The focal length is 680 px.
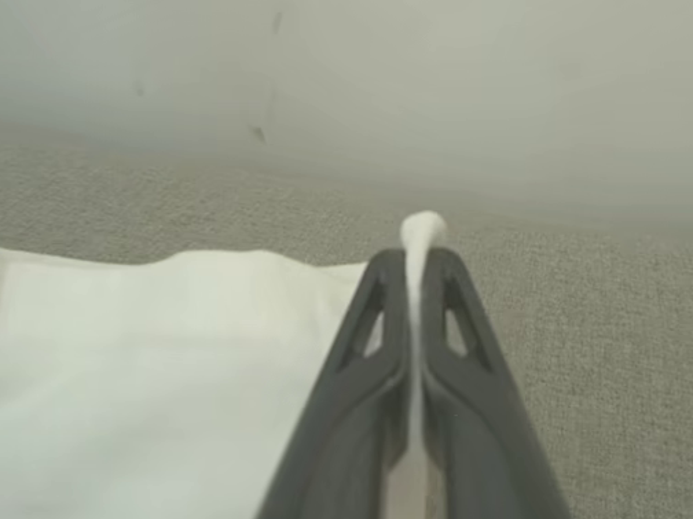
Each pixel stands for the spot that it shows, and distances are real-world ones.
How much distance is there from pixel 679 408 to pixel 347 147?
0.308 m

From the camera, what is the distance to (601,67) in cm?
36.0

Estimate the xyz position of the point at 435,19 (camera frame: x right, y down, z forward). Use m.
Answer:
(0.051, -0.138, 0.377)

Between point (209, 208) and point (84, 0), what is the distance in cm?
24.8

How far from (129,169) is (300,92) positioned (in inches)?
6.25

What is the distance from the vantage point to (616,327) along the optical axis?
227 millimetres

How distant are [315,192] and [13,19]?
1.032 ft

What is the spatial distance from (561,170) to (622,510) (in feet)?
0.904

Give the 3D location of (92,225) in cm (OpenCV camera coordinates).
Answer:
(-9.9, -1.4, 28.2)

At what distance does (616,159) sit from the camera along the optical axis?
399mm

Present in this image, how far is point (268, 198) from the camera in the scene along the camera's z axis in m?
0.297

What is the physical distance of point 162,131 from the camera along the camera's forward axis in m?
0.513

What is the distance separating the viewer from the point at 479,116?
410mm

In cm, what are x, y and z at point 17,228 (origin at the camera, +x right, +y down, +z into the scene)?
(-12.8, -1.3, 28.2)

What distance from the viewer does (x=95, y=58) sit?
486 millimetres

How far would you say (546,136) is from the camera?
0.404 meters

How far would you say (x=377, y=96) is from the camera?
0.428 meters
